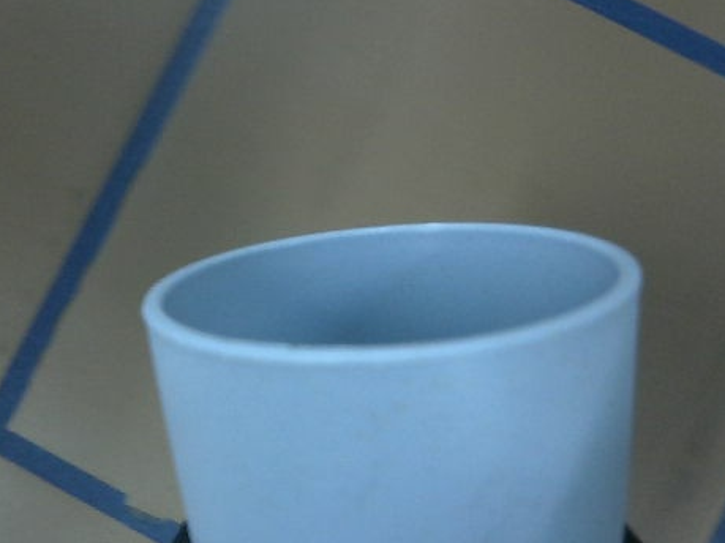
- Tell me: the spot at pixel (419, 398) or the spot at pixel (343, 149), which is nearer the camera? Reply in plain English.
- The spot at pixel (419, 398), I think.
- Calculate the distance from the spot at pixel (343, 149) to the spot at pixel (386, 453). Answer in inches. Reply in plain English.
- Roughly 7.1 in in a straight line.
- Checking: how far is the spot at pixel (604, 509) from my camera right now in inches? Reply in plain English.
- 5.1 in from the camera.
- What depth does the camera see the spot at pixel (201, 366) at in inches? Reply in plain English.
- I'd estimate 4.1 in.
- Which is at less depth: the spot at pixel (311, 502) or the spot at pixel (684, 400)? Reply in plain English.
- Closer: the spot at pixel (311, 502)
- What distance separates the spot at pixel (386, 453) from the camera in inches? Reply in plain English.
- About 3.8 in from the camera.
- Measure the straight-line distance from the spot at pixel (311, 502) to the spot at pixel (684, 400). Answer in inches. Reply in plain English.
- roughly 7.8 in
